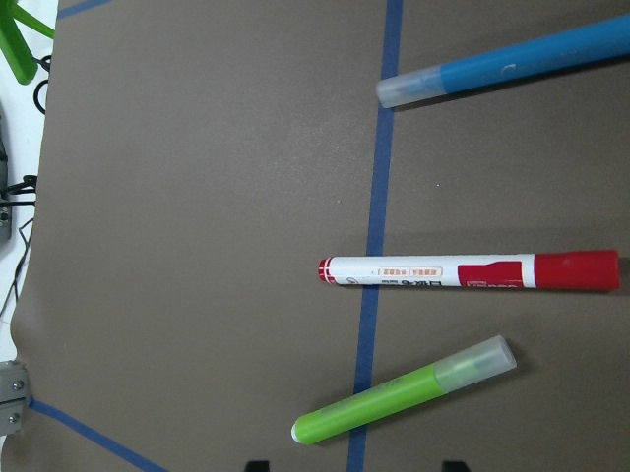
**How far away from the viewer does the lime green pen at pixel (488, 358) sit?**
8.2 inches.

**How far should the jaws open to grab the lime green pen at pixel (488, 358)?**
Roughly 0.6 inches.

